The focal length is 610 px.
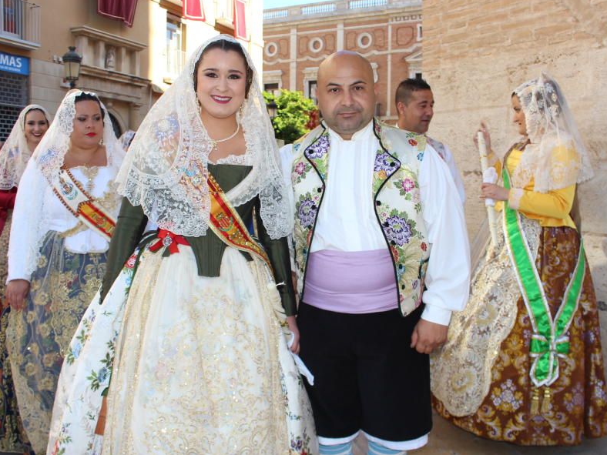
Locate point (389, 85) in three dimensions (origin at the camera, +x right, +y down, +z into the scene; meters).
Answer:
(4.91, -8.14, 35.10)

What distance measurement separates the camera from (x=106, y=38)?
17430 mm

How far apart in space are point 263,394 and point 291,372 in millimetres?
157

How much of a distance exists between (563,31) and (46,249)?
10.5 ft

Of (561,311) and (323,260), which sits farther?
(561,311)

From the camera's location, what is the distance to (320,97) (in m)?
2.38

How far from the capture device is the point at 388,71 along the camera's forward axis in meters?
35.1

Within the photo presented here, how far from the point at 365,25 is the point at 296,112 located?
7.07 meters

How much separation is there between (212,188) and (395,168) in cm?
67

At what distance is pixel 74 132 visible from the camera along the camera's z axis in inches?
129

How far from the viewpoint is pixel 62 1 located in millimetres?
16456

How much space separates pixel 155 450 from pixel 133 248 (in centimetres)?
73

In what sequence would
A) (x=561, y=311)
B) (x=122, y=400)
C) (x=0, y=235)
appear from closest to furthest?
(x=122, y=400) → (x=561, y=311) → (x=0, y=235)

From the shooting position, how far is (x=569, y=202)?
127 inches

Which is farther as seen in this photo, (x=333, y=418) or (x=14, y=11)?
(x=14, y=11)

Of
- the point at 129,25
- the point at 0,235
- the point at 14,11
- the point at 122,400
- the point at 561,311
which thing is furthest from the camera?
the point at 129,25

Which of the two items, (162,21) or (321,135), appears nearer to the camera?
(321,135)

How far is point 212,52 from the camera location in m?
2.26

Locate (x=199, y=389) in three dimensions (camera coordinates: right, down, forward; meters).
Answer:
(-0.34, 0.53, 2.00)

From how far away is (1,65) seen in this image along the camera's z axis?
14.7 m

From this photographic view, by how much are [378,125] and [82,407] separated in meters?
1.49

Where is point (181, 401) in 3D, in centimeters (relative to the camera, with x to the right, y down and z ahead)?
(-39, 56, 199)

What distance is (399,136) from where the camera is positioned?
2.37 meters
